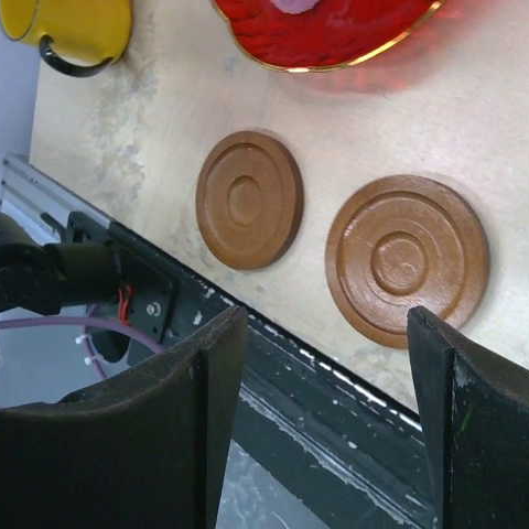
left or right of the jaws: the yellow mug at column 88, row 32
Left.
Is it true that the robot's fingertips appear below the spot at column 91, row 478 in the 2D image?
No.
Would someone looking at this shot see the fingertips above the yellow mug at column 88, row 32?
No.
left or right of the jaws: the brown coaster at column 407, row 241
Right.
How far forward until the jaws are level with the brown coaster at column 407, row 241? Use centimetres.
About 10.4 cm.
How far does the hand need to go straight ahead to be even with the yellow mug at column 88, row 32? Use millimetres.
About 338 mm.
